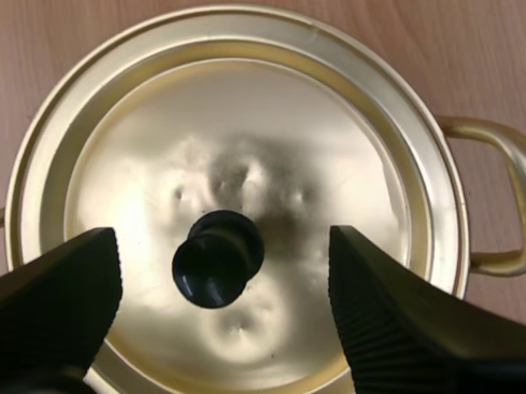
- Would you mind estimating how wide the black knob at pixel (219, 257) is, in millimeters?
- Roughly 24 mm
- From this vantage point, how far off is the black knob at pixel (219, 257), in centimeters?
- Roughly 12.5 cm
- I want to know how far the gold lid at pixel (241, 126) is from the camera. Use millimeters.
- Roughly 160 mm
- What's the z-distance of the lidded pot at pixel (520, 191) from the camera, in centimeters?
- Roughly 12.3 cm
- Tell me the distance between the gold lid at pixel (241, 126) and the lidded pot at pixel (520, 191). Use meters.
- Roughly 0.095 m
